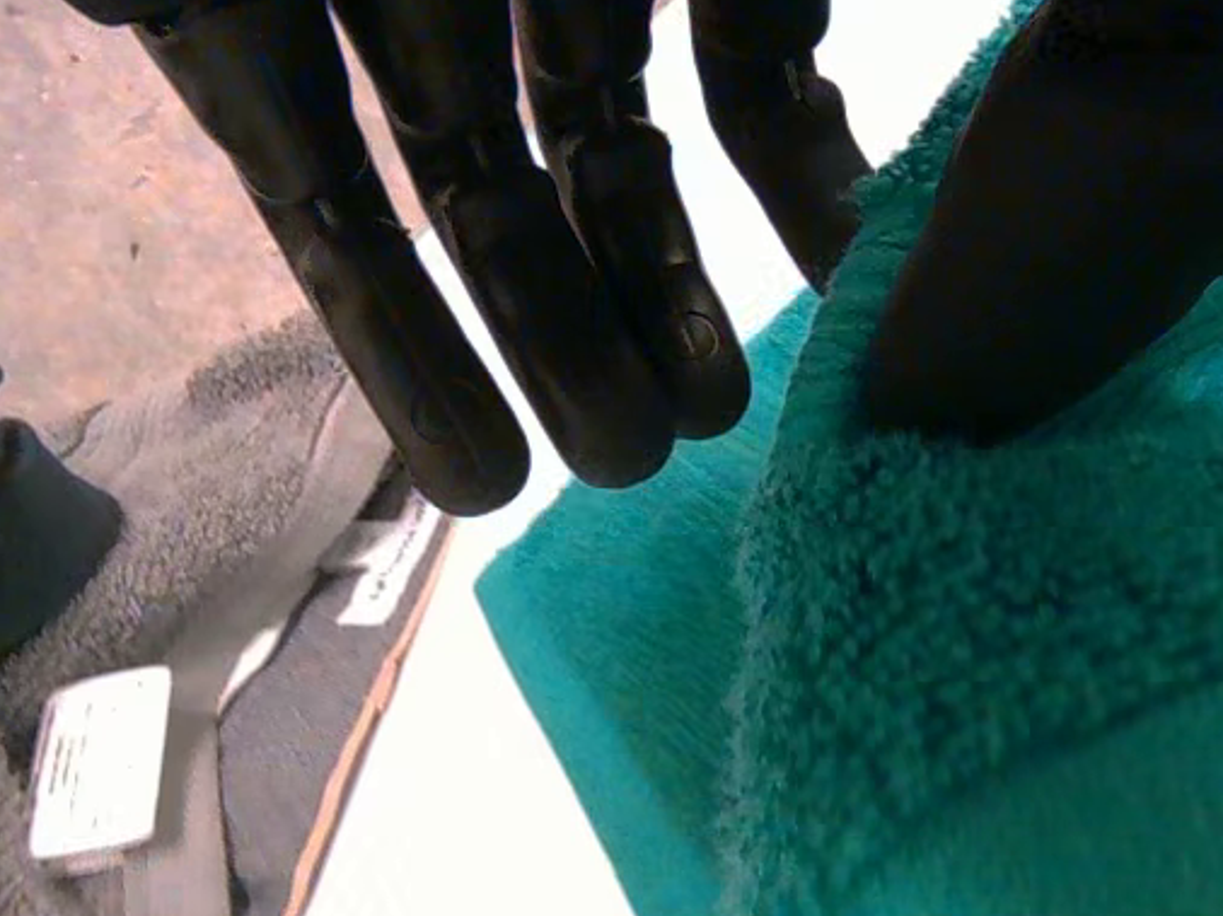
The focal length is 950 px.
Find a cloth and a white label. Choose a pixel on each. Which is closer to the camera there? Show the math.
Cloth: at (201, 458), depth ~ 25.9 cm
White label: at (105, 723), depth ~ 21.5 cm
Compare the depths: 21.5 < 25.9
Closer: white label
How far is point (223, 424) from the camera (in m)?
0.27
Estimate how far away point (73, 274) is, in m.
0.52
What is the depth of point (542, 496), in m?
0.27
